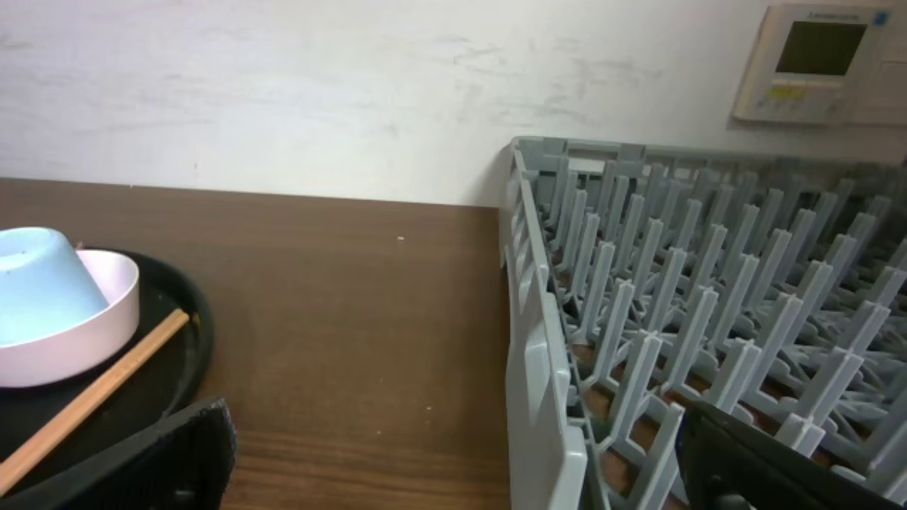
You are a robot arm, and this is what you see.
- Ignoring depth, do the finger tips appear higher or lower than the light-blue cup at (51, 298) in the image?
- Lower.
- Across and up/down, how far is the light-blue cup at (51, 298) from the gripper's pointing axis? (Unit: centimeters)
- 26.7 cm to the left, 8.2 cm down.
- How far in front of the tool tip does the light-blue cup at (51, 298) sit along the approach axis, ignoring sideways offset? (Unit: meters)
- 0.190 m.
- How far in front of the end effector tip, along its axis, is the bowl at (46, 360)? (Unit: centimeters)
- 16.8 cm.
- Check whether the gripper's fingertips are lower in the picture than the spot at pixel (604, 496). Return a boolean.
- False.
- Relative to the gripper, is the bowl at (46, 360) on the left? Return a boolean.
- True
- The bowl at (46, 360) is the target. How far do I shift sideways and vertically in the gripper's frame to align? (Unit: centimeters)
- 26.5 cm to the left, 11.7 cm down.
